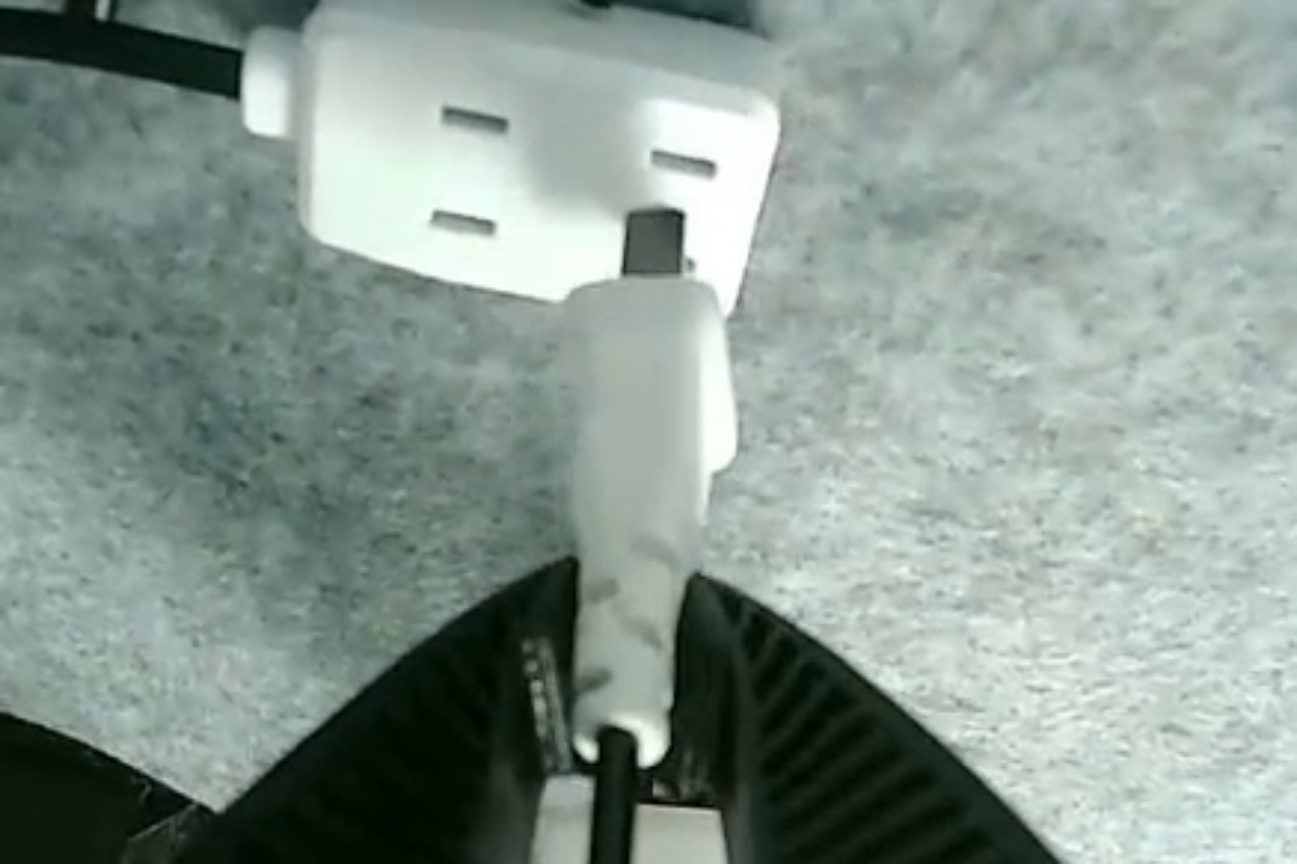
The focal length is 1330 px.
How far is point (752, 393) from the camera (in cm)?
18.7
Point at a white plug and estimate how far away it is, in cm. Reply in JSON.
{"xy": [645, 434], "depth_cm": 12.5}
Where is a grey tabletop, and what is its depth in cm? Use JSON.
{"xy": [1236, 396], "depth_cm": 18.4}
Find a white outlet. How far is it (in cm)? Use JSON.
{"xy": [497, 141], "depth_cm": 14.2}
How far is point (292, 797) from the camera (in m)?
0.092
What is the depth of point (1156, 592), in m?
0.214
